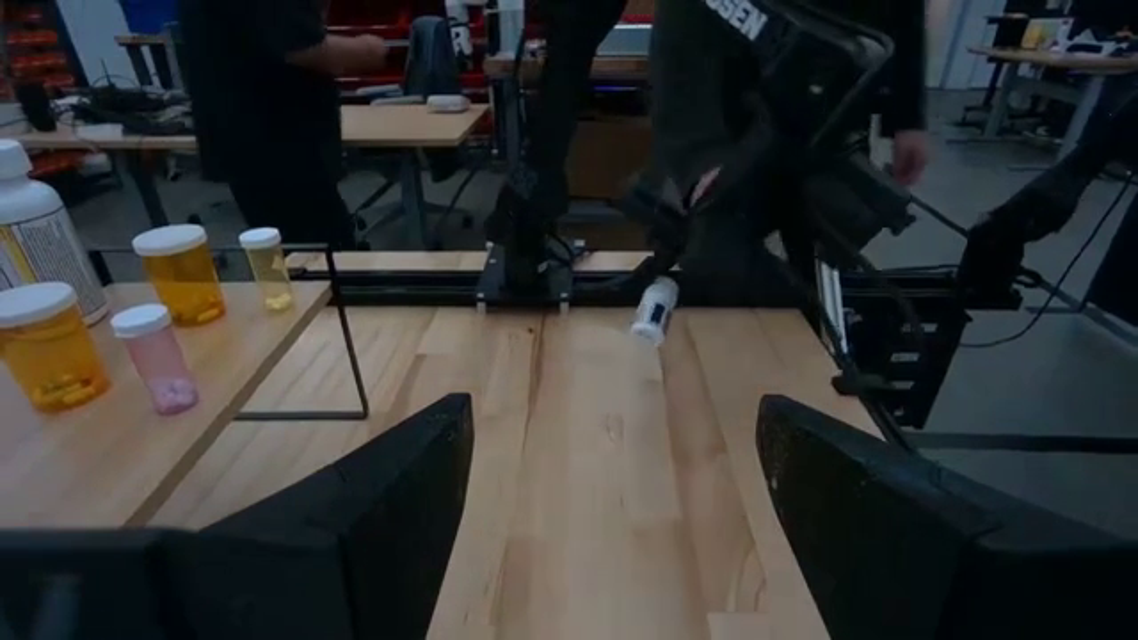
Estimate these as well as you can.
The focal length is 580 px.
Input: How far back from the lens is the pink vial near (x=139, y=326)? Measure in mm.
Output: 312
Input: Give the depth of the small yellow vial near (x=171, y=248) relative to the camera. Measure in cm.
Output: 40.7
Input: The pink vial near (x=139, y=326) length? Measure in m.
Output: 0.066
